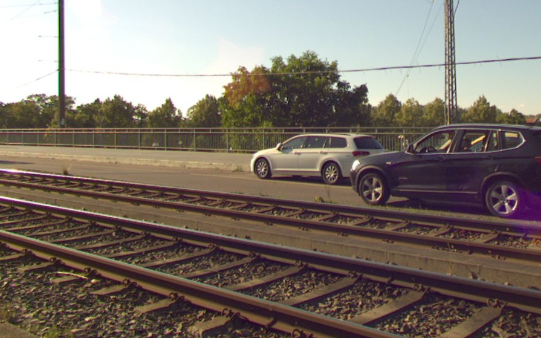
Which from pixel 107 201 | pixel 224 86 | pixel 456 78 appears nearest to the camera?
pixel 107 201

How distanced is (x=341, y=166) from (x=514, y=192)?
23.4 feet

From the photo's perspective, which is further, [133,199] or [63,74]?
[63,74]

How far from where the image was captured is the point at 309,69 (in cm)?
3444

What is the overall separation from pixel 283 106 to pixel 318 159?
16304 millimetres

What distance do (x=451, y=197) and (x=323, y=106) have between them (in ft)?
73.6

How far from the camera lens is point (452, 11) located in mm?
39112

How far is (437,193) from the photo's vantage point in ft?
37.8

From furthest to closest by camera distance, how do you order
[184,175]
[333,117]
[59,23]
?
[59,23] > [333,117] > [184,175]

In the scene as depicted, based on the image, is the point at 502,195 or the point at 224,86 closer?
the point at 502,195

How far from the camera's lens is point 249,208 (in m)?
10.7

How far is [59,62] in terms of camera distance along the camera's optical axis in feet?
141

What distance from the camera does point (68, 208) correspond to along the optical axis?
10356 millimetres

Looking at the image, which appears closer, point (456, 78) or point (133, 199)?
point (133, 199)

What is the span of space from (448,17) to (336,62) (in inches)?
348

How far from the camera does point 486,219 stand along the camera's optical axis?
10.5 metres

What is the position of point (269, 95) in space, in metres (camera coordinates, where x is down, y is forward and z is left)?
(-3.96, 33.11, 0.02)

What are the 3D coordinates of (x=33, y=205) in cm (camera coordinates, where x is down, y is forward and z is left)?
(57, 1018, 386)

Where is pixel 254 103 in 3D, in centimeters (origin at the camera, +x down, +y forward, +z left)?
(-351, 3255, 83)

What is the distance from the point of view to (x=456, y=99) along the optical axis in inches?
1547

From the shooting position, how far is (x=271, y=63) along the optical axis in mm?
36398

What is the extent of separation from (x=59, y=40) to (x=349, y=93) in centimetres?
2198

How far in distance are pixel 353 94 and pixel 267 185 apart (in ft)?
59.0
